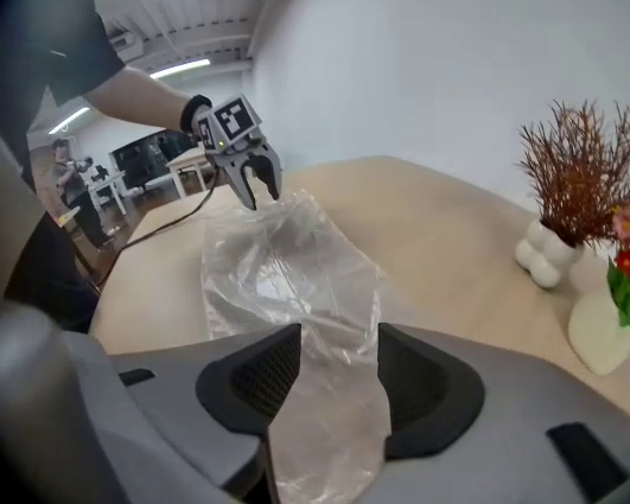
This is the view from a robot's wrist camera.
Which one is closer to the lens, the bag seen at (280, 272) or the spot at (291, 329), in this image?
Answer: The spot at (291, 329) sits closer.
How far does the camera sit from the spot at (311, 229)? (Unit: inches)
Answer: I'd say 12.9 inches.
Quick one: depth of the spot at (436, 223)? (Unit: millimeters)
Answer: It's about 298 millimeters away.
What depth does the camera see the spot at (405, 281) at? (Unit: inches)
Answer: The spot at (405, 281) sits about 8.5 inches away.
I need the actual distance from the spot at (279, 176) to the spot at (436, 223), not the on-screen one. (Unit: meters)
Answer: Best guess: 0.331 meters.
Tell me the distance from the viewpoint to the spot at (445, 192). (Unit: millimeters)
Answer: Approximately 402 millimeters.
